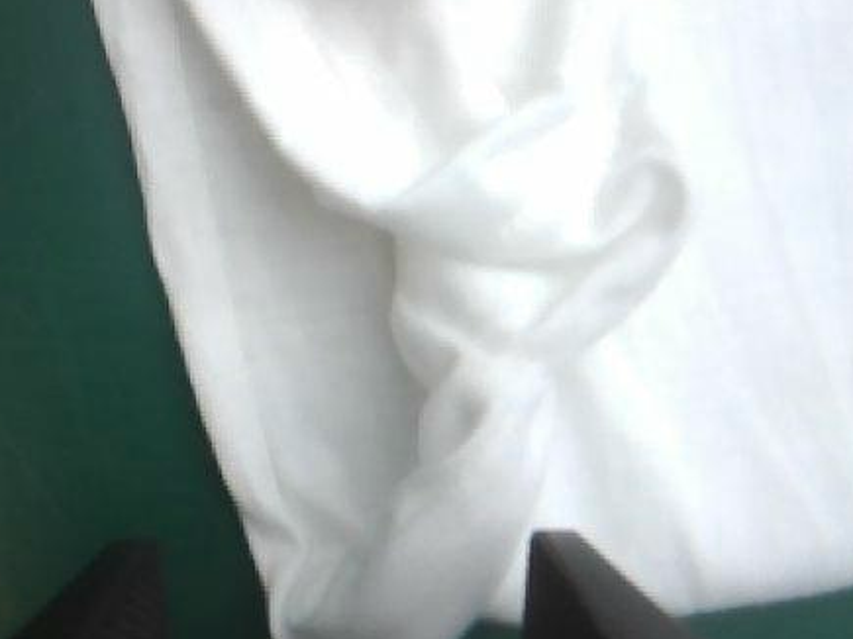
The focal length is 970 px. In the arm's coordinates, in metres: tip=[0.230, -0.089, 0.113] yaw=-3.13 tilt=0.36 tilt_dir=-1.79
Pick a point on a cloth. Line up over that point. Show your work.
Cloth: pixel (548, 226)
Going straight down, the gripper lands at: (326, 540)
Offset right in the image: about 0.039 m
Offset up in the image: about 0.052 m
Image right, in the arm's axes = (cos(yaw), sin(yaw)) = (cos(-3.13), sin(-3.13)) = (-1.000, -0.012)
Image up, in the arm's axes = (-sin(yaw), cos(yaw)) = (0.012, -1.000)
Move = offset right * image right + offset up * image up = 0.039 * (-1.000, -0.012) + 0.052 * (0.012, -1.000) = (-0.038, -0.052) m
New position = tip + move = (0.230, -0.089) + (-0.038, -0.052) = (0.192, -0.141) m
Distance to move = sqrt((-0.038)^2 + (-0.052)^2) = 0.064 m
Lined up before the move (within 0.02 m)? 0.064 >= 0.02, so no
